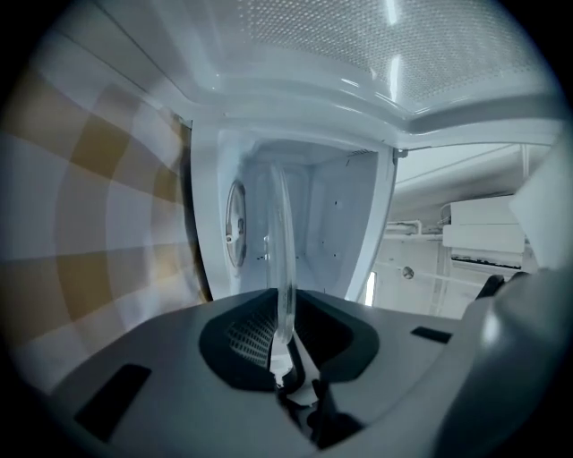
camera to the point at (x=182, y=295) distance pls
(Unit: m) 0.115m
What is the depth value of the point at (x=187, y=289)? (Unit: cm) 12.8cm
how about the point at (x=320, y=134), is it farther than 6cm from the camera yes
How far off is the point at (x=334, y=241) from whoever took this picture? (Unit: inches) 11.5in
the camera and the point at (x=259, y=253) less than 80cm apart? yes
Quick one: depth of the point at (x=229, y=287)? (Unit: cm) 16.1cm
